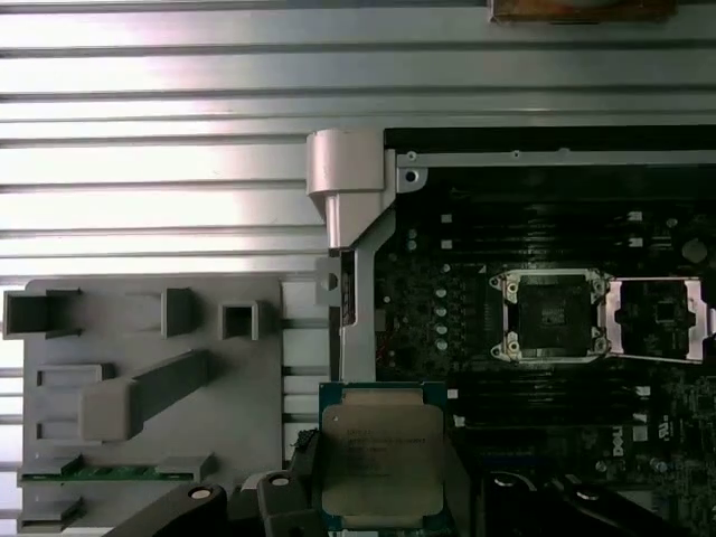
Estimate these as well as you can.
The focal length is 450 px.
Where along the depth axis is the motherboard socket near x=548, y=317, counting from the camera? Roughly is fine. Looks like 35cm.
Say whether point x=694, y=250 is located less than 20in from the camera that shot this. Yes
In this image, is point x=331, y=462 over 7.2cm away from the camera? Yes
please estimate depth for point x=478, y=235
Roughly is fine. It's 35cm away.
